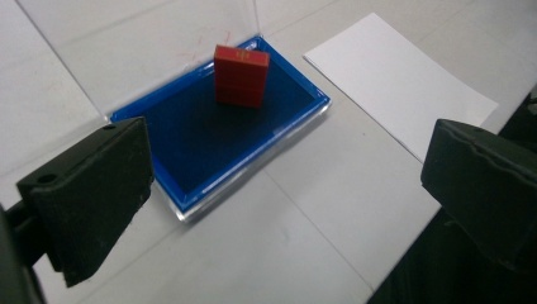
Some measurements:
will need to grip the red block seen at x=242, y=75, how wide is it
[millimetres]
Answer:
about 32 millimetres
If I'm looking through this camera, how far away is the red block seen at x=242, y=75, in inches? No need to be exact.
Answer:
about 7 inches
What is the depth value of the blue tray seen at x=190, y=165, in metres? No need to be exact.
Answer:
about 0.17 metres
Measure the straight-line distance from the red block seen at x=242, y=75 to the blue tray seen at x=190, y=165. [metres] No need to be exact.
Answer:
about 0.06 metres
